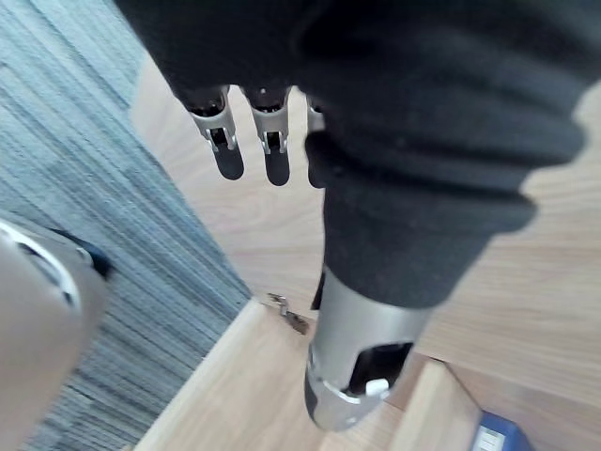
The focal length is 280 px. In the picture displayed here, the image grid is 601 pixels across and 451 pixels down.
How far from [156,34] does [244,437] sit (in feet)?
2.234

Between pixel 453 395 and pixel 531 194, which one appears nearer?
pixel 531 194

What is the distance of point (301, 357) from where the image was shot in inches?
25.38

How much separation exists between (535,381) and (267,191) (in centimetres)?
28.1

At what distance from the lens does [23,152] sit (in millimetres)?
445

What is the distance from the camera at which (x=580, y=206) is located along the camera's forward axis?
126 mm

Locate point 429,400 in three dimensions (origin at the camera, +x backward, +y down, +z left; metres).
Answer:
(-0.270, 0.158, -0.114)

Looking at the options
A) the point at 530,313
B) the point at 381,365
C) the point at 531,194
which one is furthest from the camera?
the point at 530,313

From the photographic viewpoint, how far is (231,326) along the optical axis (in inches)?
22.46

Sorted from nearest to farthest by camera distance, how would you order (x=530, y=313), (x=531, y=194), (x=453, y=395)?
(x=531, y=194) → (x=530, y=313) → (x=453, y=395)

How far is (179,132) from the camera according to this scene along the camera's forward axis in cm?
36.7

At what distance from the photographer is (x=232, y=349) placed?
56.2 centimetres

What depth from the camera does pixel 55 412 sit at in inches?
18.18

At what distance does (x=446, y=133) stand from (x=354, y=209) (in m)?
0.021

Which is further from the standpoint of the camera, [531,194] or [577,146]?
[531,194]

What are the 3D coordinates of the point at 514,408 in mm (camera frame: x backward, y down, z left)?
(-264, 162, -190)

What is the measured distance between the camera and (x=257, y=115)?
144mm

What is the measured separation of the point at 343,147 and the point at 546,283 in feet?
0.563

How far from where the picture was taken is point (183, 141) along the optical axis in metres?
0.379

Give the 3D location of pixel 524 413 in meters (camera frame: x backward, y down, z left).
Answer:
(-0.260, 0.165, -0.197)

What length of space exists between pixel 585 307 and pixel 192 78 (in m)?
0.206

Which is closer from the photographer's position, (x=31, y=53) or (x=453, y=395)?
(x=453, y=395)

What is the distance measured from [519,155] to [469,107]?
1.6cm
